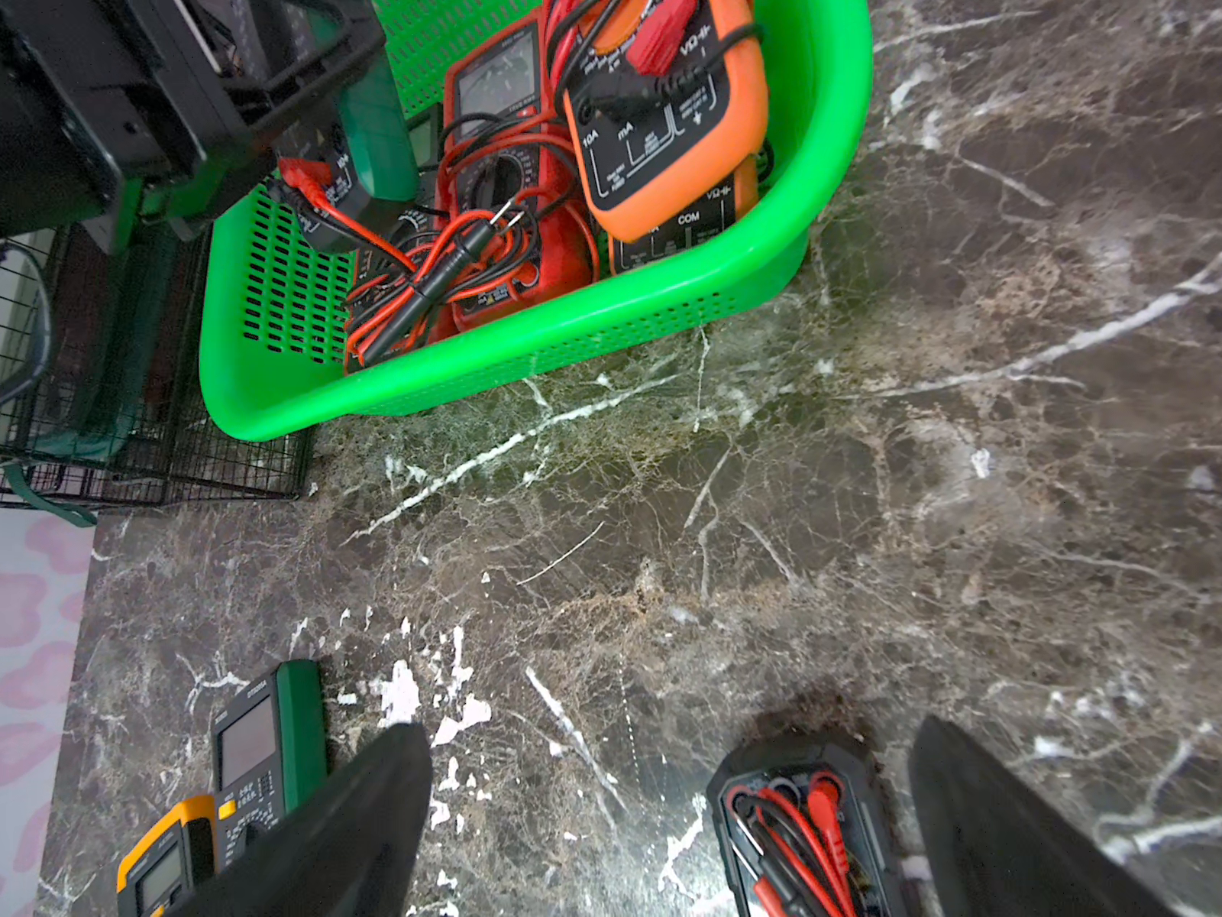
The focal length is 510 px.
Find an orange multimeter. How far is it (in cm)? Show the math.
Position in the image: (651, 163)
Opposite edges: (578, 163), (764, 77)
Size in the image = sqrt((764 - 578)**2 + (163 - 77)**2) = 205 px
Physical size ~ 7.6 cm
Distance from the camera = focal length * physical size / size in the image = 510 * 7.6 / 205 = 18.9 cm
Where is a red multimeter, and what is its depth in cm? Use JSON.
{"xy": [498, 81], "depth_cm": 29.5}
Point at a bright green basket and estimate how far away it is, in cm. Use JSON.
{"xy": [273, 380], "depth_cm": 31.1}
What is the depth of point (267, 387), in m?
0.305
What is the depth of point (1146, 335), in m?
0.197
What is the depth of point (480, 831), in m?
0.286
